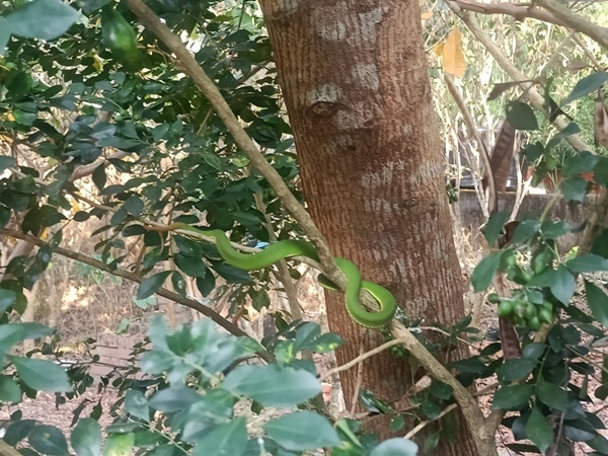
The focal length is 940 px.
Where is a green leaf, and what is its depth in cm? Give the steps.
Pixel: (273, 384)
Edges: (224, 380), (320, 389)
Apparent size = sqrt((320 - 224)^2 + (389 - 380)^2) = 96 px
Actual size: about 7.3 cm
Distance from the camera = focal length * actual size / apparent size = 940 * 7.3 / 96 = 71.5 cm
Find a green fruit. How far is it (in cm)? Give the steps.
Pixel: (120, 36)
Edges: (104, 8), (133, 66)
Apparent size = sqrt((133 - 104)^2 + (66 - 8)^2) = 65 px
Actual size: about 6.7 cm
Distance from the camera = focal length * actual size / apparent size = 940 * 6.7 / 65 = 96.9 cm
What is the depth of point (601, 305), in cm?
96.5
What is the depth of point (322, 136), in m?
1.291
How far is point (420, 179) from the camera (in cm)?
131.4
